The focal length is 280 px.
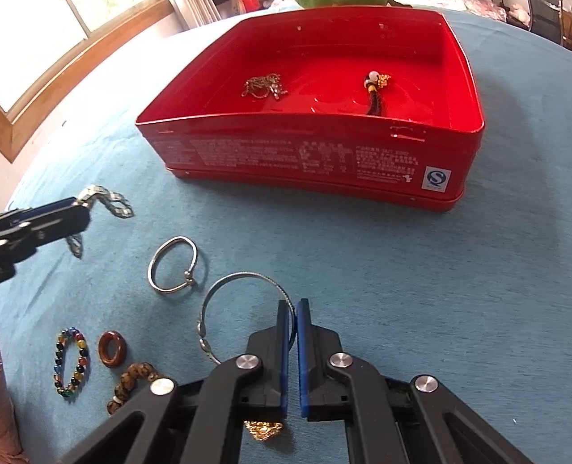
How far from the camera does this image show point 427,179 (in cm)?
14.3

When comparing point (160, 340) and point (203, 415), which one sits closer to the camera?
point (203, 415)

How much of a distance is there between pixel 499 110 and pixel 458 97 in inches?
2.76

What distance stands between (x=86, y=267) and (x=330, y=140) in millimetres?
251

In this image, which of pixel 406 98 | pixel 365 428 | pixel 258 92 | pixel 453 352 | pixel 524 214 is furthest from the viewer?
pixel 258 92

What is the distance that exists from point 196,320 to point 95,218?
188mm

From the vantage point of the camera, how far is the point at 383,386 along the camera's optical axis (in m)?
0.065

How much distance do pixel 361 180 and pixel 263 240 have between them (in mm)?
75

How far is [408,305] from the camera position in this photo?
0.139 meters

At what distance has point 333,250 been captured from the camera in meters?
0.168

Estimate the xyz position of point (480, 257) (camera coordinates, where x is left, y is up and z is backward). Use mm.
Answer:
(-121, -15, -139)

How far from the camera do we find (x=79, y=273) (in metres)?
0.218

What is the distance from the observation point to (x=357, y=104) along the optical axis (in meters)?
0.233

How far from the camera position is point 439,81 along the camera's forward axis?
0.229 m

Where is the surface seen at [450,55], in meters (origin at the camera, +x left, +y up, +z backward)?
(-0.156, 0.170, -0.187)

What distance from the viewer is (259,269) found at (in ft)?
0.570

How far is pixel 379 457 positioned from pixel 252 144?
0.560ft

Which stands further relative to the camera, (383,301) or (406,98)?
(406,98)

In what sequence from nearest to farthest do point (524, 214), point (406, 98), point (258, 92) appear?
point (524, 214) < point (406, 98) < point (258, 92)

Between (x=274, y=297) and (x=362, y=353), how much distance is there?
0.061m

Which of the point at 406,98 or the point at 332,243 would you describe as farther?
the point at 406,98

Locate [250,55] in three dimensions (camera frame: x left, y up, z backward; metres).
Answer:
(0.049, 0.239, -0.314)

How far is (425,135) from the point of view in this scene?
0.388ft
